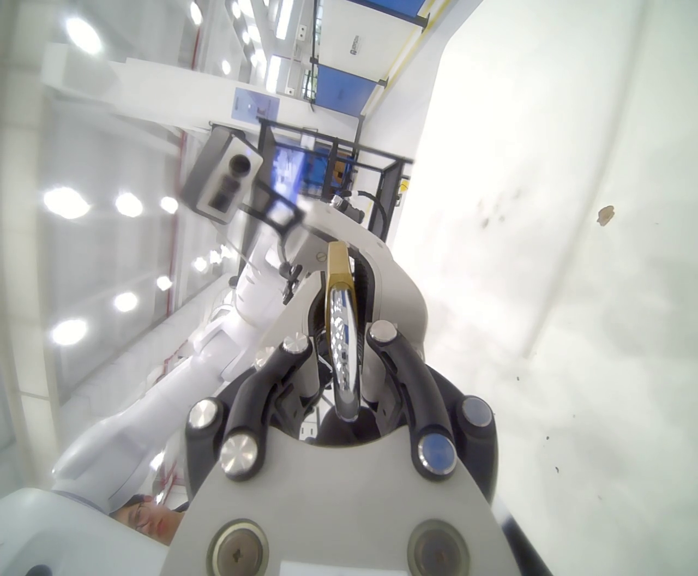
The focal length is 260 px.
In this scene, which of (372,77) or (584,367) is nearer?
(584,367)

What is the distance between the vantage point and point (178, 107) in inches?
129.01

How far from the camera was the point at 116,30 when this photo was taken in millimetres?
2910

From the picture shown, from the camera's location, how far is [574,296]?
0.19m

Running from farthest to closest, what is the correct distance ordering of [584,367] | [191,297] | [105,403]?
[191,297]
[105,403]
[584,367]

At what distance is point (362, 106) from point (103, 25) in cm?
332.7

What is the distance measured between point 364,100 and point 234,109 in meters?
1.70

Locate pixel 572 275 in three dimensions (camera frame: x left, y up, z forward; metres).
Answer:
(-0.173, 0.002, 0.193)

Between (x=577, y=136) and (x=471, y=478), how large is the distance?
269 mm

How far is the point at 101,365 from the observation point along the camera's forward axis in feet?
13.83

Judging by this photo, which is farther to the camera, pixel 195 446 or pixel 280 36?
pixel 280 36

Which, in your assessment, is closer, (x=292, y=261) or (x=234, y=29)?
(x=292, y=261)

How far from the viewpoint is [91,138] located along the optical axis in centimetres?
330.0

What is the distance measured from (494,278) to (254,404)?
0.897ft

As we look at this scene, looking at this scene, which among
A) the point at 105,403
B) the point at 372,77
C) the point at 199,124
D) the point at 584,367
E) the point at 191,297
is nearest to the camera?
the point at 584,367

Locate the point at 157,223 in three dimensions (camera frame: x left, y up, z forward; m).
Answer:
(3.417, 1.002, 4.642)

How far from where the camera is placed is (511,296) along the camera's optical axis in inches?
9.69

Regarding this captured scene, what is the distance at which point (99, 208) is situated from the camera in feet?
11.97

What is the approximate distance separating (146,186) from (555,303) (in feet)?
18.31

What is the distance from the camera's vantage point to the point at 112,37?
2896 millimetres

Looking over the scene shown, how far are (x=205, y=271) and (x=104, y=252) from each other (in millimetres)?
2097

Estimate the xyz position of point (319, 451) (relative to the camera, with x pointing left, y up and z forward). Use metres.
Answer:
(0.006, -0.042, 0.062)

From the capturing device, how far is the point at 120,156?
373.6cm
